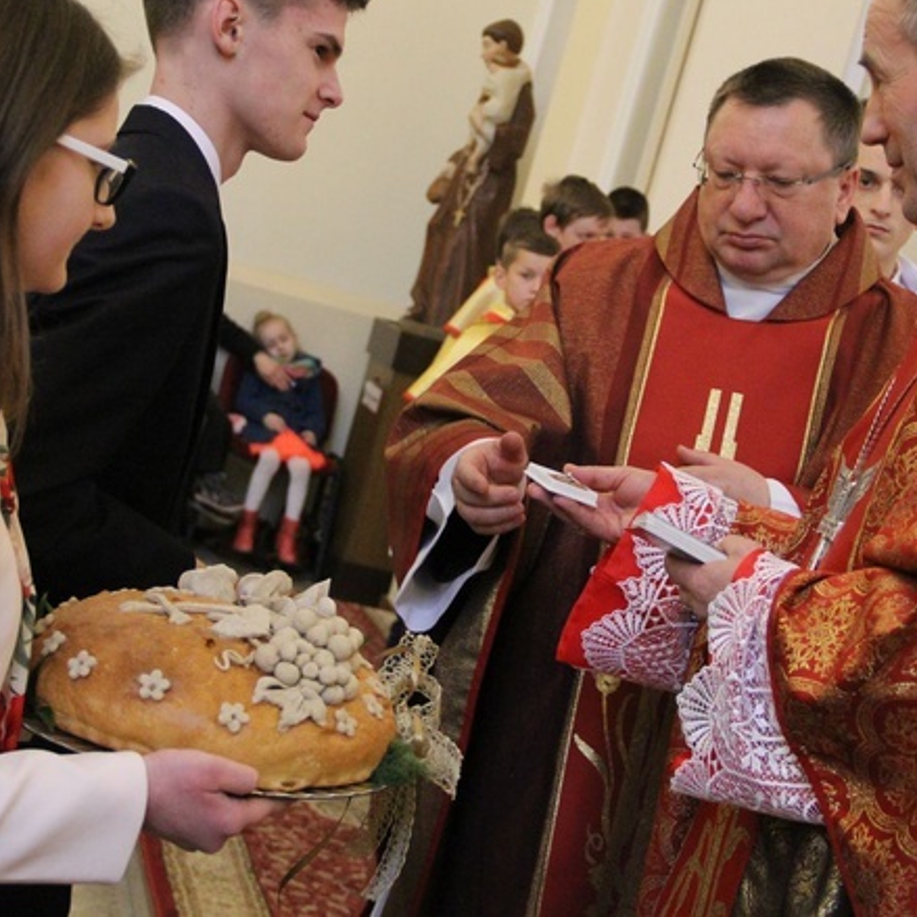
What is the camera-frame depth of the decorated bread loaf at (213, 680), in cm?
189.6
